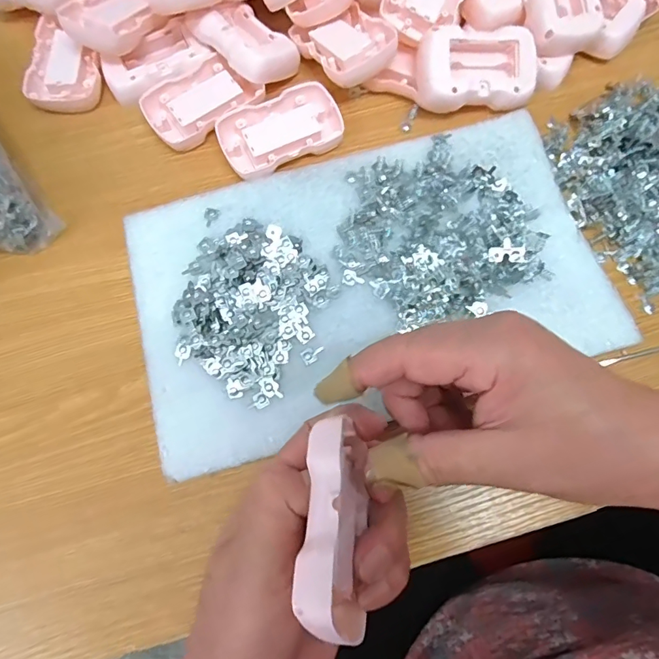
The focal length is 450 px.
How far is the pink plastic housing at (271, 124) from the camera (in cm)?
32.7
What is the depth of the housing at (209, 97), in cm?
33.6
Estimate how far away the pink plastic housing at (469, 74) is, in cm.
32.6
